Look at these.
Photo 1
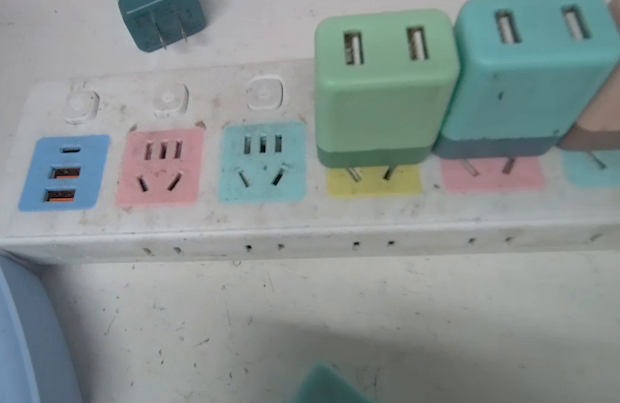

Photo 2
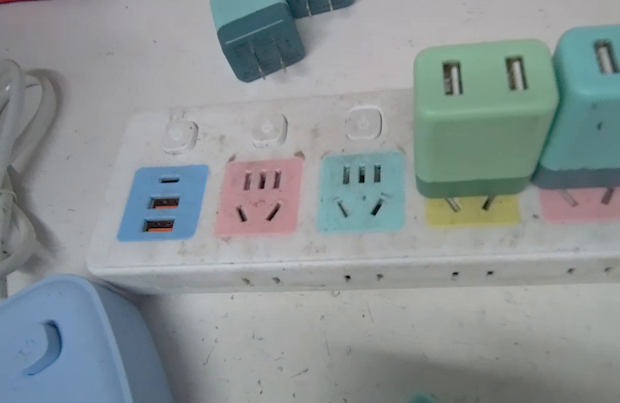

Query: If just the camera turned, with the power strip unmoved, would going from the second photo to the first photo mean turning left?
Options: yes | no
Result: no
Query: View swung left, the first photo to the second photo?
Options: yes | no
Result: yes
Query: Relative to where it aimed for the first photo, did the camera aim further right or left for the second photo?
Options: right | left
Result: left
